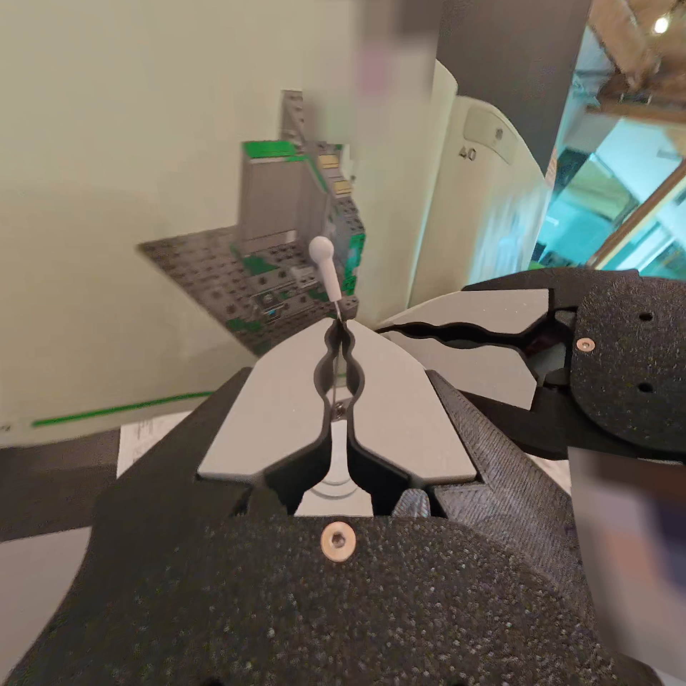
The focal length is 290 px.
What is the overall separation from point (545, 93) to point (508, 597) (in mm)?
328

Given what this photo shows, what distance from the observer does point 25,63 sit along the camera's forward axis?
0.250ft

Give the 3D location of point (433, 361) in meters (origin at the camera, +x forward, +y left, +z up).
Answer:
(0.145, -0.046, -0.009)

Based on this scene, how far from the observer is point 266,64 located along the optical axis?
0.106m

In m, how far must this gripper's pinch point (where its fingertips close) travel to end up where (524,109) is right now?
0.225

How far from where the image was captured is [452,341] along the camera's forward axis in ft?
0.531

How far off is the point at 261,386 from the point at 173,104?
0.319ft

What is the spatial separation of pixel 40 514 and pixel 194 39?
0.302 meters

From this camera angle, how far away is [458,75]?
0.163 metres

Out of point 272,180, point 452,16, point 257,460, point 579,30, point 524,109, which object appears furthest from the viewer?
point 579,30

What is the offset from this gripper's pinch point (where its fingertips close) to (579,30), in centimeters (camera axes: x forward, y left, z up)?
(9.3, -19.6, 24.8)

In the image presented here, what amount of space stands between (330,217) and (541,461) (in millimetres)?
504

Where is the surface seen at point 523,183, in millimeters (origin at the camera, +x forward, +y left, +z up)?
(230, -144, 127)

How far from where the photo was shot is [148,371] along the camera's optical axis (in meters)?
0.112

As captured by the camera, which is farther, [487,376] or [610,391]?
[487,376]

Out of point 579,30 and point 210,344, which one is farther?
point 579,30

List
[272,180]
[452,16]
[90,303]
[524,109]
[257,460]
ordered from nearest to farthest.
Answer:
[257,460], [90,303], [272,180], [452,16], [524,109]

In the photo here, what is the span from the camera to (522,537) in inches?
2.12

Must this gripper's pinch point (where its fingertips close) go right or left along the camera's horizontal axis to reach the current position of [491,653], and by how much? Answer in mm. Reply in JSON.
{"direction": "right", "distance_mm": 21}

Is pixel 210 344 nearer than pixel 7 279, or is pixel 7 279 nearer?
pixel 7 279

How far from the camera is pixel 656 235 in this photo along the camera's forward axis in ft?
15.910

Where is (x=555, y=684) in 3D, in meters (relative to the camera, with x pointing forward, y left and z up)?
(0.036, -0.027, -0.043)

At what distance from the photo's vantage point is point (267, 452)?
0.222ft

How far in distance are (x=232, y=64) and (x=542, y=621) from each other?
6.43 inches

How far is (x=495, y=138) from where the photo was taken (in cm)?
18.4

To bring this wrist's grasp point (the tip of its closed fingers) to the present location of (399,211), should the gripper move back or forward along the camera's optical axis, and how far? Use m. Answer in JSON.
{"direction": "forward", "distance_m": 0.019}

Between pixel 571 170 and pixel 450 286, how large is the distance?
6750 mm
